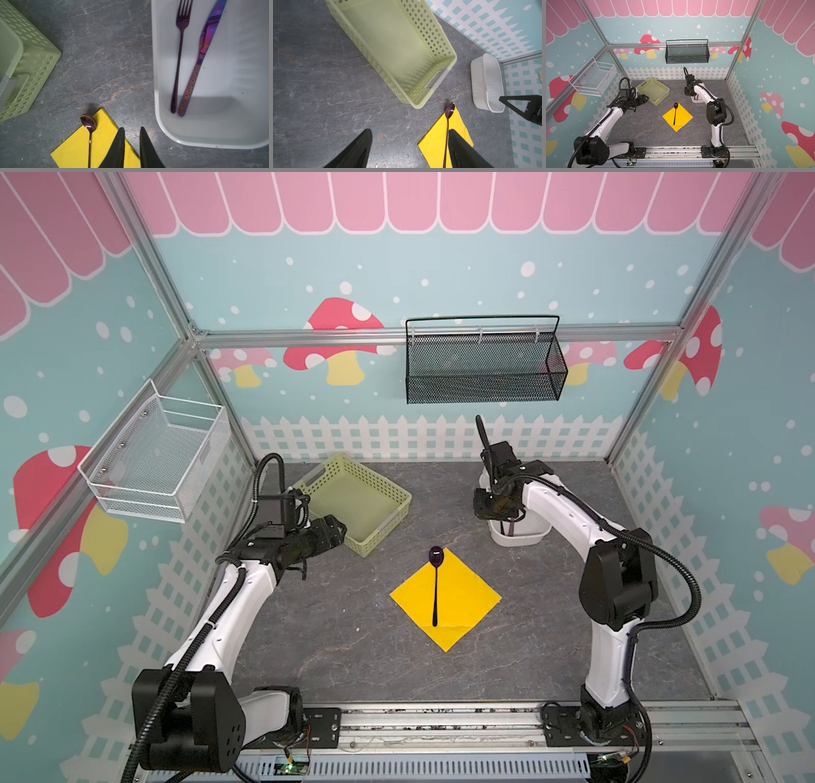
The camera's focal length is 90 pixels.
Sideways, where's the white tray at x=239, y=51 compared to the fingertips?
(a) right 0.195 m (b) left 0.195 m
a
Up or down in the image to point at the white tray at x=239, y=51?
(a) up (b) down
a
would 0.074 m of forward travel leave the gripper short of the white tray at x=239, y=51
(a) Yes (b) No
a
